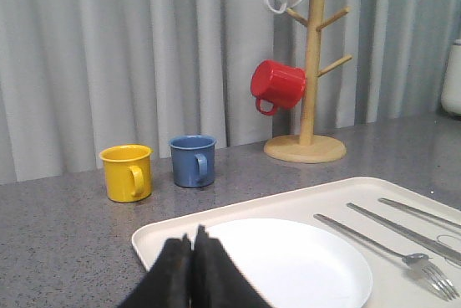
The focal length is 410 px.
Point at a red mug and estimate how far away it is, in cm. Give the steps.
Location: (278, 84)
Edges: (251, 82), (302, 97)
Apparent size = sqrt((302 - 251)^2 + (97 - 82)^2) = 53 px
Actual size: about 9.3 cm
Distance = focal length * actual size / apparent size = 410 * 9.3 / 53 = 71.9 cm
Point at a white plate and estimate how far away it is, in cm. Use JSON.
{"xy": [304, 269], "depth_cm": 41.7}
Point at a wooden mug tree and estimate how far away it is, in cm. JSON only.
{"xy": [304, 148], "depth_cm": 77.5}
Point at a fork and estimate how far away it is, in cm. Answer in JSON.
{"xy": [417, 261], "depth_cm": 42.5}
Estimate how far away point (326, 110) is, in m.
0.917
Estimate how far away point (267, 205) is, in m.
0.565
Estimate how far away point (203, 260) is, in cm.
10.4
